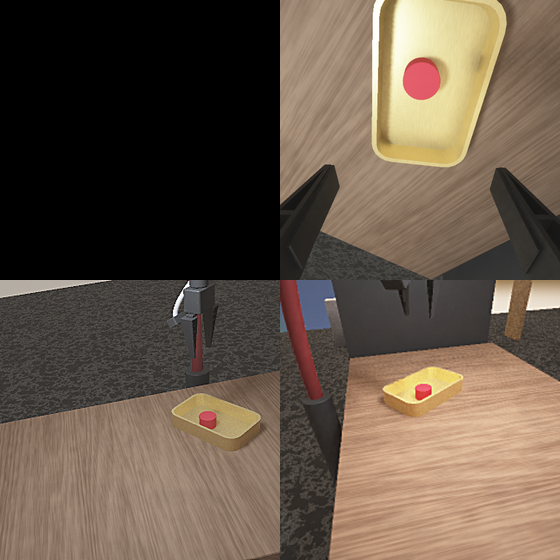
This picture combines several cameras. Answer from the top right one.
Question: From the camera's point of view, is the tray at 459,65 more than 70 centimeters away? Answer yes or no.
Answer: no

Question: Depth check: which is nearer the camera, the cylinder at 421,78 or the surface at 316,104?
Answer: the cylinder at 421,78

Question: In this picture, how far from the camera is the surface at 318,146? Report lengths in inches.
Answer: 14.7 inches

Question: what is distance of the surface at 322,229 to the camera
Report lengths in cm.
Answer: 51.4 centimeters

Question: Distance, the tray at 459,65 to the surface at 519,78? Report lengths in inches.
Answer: 3.8 inches

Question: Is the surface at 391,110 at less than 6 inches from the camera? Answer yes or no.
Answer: no

